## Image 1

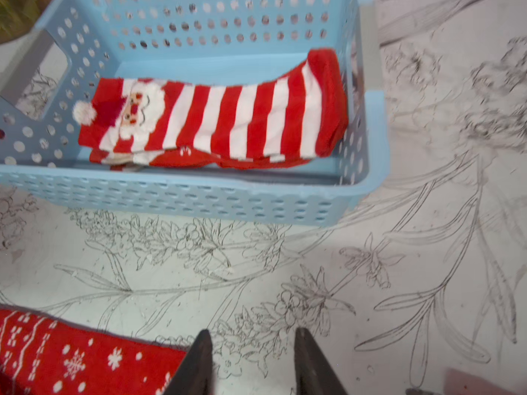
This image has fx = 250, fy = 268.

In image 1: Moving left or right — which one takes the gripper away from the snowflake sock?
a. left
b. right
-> b
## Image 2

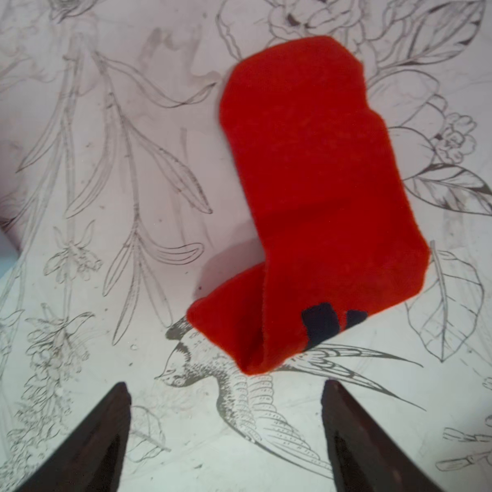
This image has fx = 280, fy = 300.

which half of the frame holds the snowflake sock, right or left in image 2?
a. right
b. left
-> a
